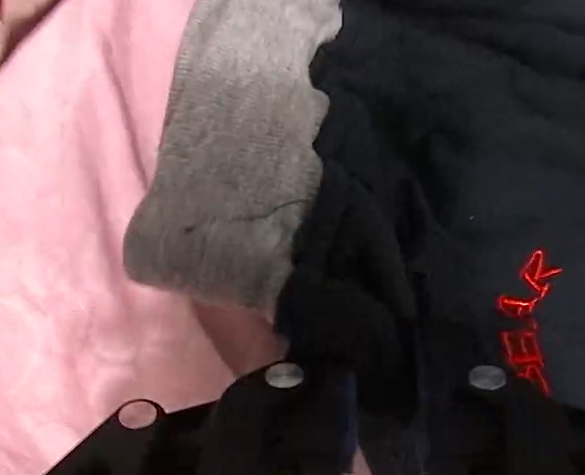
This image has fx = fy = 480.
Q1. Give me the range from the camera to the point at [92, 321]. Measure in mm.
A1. 139 millimeters

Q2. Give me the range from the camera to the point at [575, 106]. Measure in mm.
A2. 145 millimeters

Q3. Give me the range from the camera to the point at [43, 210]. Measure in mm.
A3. 145 millimeters

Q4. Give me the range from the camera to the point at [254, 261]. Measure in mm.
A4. 120 millimeters

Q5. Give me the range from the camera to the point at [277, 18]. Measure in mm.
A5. 133 millimeters

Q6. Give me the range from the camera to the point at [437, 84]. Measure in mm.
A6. 146 millimeters

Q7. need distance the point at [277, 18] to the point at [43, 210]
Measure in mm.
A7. 98 millimeters

